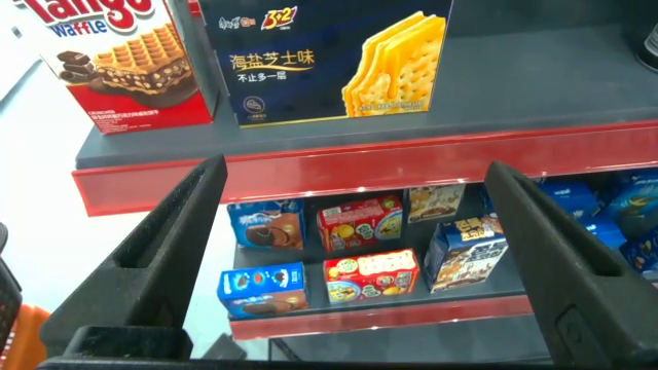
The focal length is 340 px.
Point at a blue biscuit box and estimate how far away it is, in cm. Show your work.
Position in the image: (259, 291)
Opposite edges: (218, 296), (305, 286)
Size in pixels = sqrt((305 - 218)**2 + (296 - 286)**2) = 88 px
Physical size ~ 12.9 cm
Depth = focal length * physical size / size in pixels = 340 * 12.9 / 88 = 49.8 cm
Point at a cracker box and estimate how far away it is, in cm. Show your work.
Position in the image: (373, 275)
Opposite edges: (326, 282), (418, 269)
Size in pixels = sqrt((418 - 326)**2 + (282 - 269)**2) = 93 px
Physical size ~ 14.3 cm
Depth = focal length * physical size / size in pixels = 340 * 14.3 / 93 = 52.3 cm
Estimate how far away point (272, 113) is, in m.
0.26
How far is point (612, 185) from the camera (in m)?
0.55
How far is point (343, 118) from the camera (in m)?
0.27
